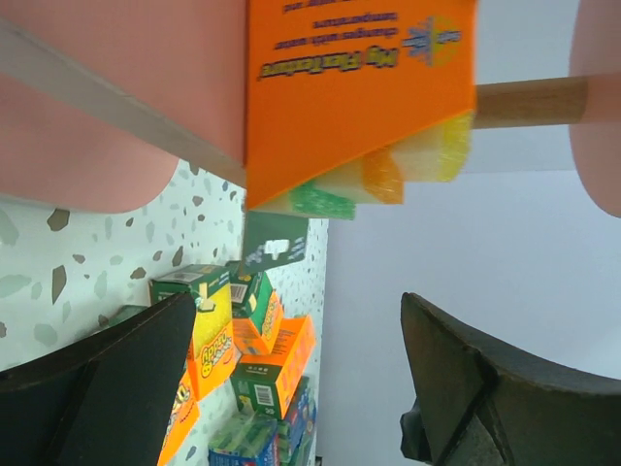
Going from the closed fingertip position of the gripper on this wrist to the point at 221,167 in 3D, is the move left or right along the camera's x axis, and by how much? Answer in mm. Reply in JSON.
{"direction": "left", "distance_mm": 22}

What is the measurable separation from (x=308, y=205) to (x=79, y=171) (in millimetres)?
203

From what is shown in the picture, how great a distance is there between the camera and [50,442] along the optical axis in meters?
0.067

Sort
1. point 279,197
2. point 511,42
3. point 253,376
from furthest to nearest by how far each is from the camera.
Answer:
point 511,42 > point 253,376 > point 279,197

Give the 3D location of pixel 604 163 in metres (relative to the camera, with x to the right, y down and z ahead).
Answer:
(0.162, -0.041, 0.210)

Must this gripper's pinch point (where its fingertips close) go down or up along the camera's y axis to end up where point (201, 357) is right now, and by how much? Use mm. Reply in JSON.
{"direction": "down", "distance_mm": 91}

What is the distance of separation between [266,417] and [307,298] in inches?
13.56

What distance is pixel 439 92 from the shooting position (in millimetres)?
101

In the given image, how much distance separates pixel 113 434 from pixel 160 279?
28.6 cm

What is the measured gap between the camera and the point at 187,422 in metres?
0.335

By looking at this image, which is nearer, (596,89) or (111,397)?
(111,397)

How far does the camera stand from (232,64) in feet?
0.353

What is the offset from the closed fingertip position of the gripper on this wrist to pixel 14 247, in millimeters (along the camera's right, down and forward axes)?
(-182, -17, 87)

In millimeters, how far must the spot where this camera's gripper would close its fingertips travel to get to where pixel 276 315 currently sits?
396

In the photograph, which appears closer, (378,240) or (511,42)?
(511,42)

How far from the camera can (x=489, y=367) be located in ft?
0.252

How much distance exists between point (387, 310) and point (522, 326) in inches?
12.29

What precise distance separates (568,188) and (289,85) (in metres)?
0.990

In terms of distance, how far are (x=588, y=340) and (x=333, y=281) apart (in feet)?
1.964

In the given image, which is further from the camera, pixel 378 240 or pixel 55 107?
pixel 378 240

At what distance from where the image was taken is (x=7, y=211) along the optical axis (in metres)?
0.231

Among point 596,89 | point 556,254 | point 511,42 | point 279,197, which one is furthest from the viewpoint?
point 556,254

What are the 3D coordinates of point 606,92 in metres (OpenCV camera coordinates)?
(0.164, -0.081, 0.212)

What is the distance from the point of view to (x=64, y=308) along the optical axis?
270 mm

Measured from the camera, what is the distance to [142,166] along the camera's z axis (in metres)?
0.305

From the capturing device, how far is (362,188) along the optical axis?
0.123 m

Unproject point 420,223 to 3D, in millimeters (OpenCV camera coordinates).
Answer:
(267, -32, 973)
